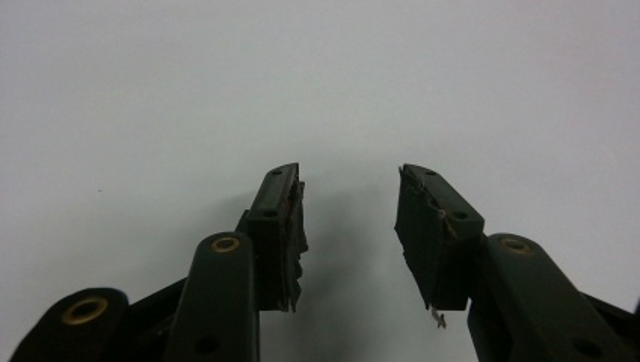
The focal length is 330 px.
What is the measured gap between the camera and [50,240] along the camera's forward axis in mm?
121

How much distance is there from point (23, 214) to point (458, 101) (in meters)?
0.192

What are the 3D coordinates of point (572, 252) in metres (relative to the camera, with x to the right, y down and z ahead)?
(0.098, 0.028, 0.125)

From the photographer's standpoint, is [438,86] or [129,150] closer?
[129,150]

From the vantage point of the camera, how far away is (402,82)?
165 millimetres

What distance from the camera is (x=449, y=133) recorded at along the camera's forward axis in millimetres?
150

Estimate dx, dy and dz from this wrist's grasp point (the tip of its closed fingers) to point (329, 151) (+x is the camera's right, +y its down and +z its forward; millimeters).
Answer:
(0, -8, 36)

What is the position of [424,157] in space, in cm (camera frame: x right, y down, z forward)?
(4.6, -1.0, 14.4)

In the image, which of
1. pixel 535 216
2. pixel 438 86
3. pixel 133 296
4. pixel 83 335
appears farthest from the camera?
pixel 438 86

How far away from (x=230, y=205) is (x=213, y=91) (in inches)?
2.44

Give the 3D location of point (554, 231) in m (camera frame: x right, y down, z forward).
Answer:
(0.093, 0.020, 0.129)

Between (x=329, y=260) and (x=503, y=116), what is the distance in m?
0.109

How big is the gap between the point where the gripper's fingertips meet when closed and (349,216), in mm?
29

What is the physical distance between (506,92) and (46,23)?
24.6cm

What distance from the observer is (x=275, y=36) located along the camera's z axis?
0.177 metres

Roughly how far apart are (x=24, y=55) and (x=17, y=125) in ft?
0.153

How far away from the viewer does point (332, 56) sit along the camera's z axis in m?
0.171

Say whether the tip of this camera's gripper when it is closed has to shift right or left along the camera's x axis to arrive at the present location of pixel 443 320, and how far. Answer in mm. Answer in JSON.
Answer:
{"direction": "right", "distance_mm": 37}

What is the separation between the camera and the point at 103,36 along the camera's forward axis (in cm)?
17.3

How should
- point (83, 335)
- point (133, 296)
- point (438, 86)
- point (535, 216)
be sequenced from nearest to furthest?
point (83, 335)
point (133, 296)
point (535, 216)
point (438, 86)

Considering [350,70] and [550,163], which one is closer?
[550,163]

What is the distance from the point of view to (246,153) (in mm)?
142

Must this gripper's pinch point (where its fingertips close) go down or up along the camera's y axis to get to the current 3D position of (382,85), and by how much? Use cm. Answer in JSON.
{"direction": "up", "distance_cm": 4.3}

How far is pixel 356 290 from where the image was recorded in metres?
0.116

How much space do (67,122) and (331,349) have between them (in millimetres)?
149

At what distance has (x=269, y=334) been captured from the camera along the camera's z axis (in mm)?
109

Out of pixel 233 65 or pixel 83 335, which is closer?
pixel 83 335
